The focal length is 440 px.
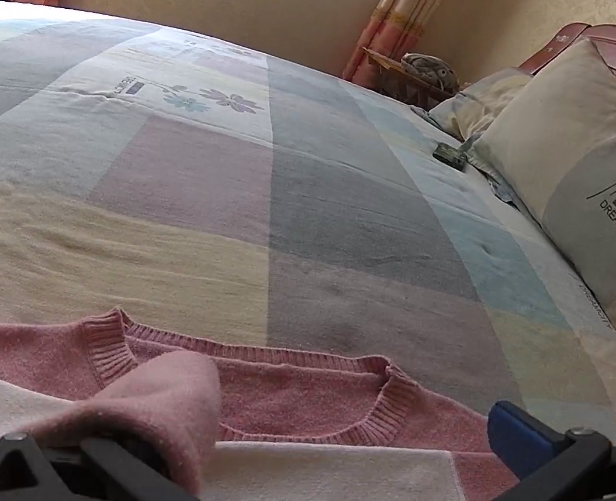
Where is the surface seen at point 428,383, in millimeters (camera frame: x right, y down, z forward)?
(93, 103, 319)

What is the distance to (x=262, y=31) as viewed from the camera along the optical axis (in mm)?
2026

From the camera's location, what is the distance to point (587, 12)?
1247 mm

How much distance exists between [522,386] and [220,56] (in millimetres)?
964

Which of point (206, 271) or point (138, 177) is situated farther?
point (138, 177)

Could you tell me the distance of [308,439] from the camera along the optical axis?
0.24 m

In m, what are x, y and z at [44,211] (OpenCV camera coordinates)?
(-0.220, -0.038, 0.316)

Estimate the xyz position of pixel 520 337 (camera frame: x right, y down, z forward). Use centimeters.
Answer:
(23.1, 9.1, 42.9)

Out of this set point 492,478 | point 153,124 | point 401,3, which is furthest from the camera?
point 401,3

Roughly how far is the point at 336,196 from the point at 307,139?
0.18 meters

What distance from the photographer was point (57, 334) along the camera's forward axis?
0.23 metres

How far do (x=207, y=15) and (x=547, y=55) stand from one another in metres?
1.58

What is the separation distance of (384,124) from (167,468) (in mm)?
966

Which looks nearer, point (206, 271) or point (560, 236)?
point (206, 271)

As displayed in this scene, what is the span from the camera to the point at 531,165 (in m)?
0.79

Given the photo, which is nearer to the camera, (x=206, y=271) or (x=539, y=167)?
(x=206, y=271)

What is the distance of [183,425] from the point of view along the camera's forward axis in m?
0.12

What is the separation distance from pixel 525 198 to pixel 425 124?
49.4 centimetres

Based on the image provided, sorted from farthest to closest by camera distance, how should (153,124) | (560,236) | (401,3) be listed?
(401,3)
(560,236)
(153,124)

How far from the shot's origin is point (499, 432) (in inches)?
4.69

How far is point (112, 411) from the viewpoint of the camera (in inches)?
3.71

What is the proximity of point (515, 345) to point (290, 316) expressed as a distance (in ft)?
0.83

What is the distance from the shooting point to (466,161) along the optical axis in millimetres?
1020
